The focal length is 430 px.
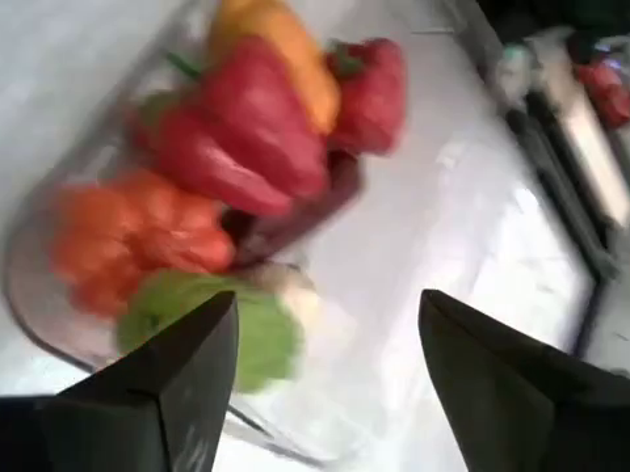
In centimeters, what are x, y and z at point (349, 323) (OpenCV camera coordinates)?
(2.7, 7.0, 34.6)

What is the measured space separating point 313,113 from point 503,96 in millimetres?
376

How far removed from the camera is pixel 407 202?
1.314ft

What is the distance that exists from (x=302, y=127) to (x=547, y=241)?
473 millimetres

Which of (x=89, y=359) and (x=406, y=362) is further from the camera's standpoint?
(x=406, y=362)

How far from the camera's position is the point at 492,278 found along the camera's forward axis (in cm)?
48.0

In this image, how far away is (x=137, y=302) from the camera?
0.575 ft

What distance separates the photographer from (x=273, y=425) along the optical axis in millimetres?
296

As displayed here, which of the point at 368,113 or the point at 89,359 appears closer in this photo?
the point at 89,359

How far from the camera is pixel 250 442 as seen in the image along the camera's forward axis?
284mm

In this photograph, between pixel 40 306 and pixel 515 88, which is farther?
pixel 515 88

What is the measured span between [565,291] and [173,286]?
22.31 inches

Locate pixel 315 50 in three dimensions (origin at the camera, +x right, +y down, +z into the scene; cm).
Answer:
(0.0, -9.9, 23.0)

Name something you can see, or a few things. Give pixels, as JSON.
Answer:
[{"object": "white bulb", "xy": [294, 291]}]

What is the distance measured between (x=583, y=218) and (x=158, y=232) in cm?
59.3

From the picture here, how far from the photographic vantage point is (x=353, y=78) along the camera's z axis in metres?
0.282

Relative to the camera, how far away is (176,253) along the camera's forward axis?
20.6 cm

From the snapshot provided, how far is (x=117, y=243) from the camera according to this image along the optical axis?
192mm
